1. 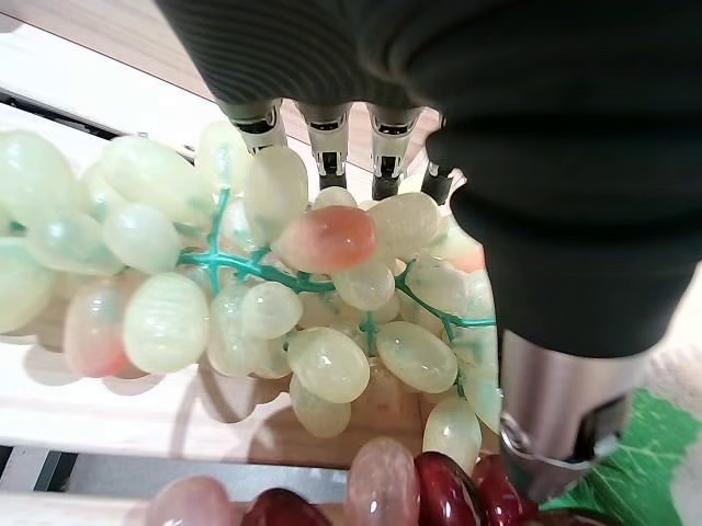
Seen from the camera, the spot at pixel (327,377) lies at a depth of 11.7cm.
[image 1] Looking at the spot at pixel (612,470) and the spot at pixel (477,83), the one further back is the spot at pixel (612,470).
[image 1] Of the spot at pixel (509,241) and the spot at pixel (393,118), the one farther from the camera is the spot at pixel (393,118).
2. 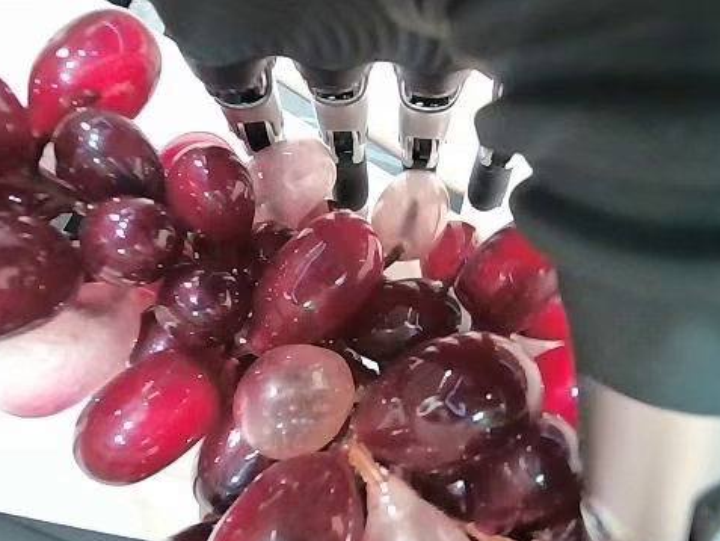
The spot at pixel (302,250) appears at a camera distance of 10.1cm.
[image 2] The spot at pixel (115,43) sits 12.8cm from the camera.
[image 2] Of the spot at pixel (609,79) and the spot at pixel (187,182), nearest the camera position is the spot at pixel (609,79).
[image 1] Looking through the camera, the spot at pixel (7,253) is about 10.9cm away.
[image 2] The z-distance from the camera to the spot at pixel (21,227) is 10.4cm.
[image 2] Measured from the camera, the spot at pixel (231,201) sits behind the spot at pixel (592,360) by 5.2cm.
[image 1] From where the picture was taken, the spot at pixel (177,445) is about 11.8cm away.
